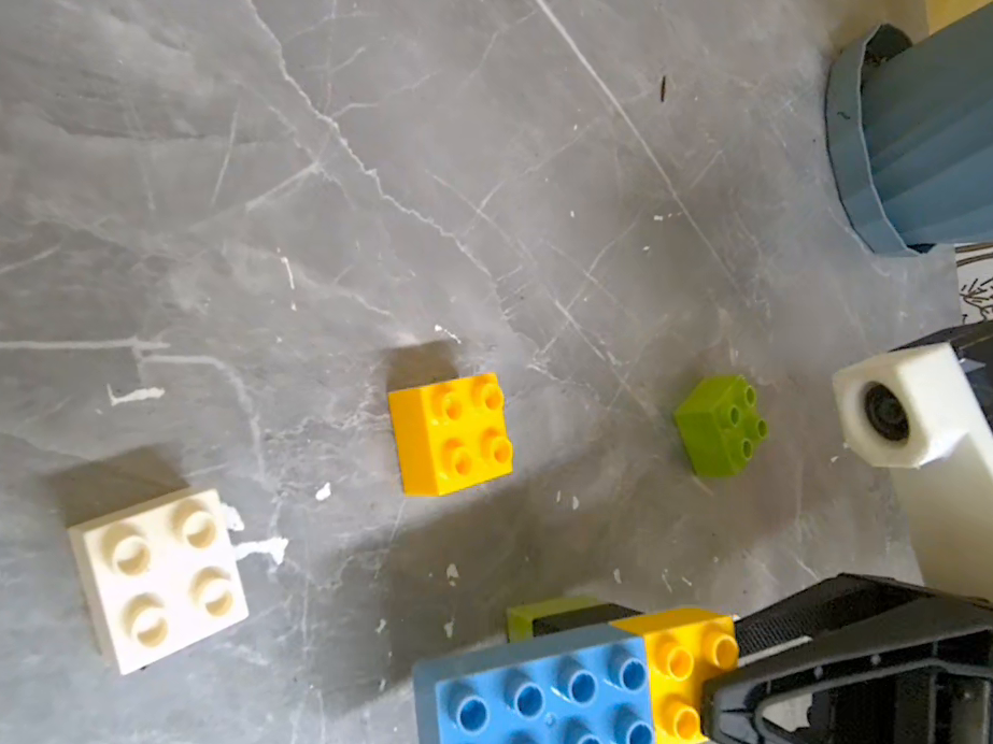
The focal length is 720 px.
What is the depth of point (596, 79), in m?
0.303
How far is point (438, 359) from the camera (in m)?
0.242
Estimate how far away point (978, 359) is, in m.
0.220
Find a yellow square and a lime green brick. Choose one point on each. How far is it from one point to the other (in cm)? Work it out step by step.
Yellow square: at (454, 447), depth ≈ 21.6 cm
Lime green brick: at (720, 420), depth ≈ 30.6 cm
Gap across the image ≈ 11.9 cm
Depth gap = 30.6 - 21.6 = 9.0 cm
Straight-line distance = sqrt(gap across the image^2 + depth gap^2) = sqrt(11.9^2 + 9.0^2) = 14.9 cm
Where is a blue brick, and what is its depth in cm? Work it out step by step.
Location: (511, 739)
Edges: (420, 743), (648, 688)
Span in the image = sqrt((648 - 420)^2 + (743 - 688)^2) = 235 px
Physical span ≈ 6.3 cm
Depth = focal length * physical span / span in the image = 720 * 6.3 / 235 = 19.3 cm
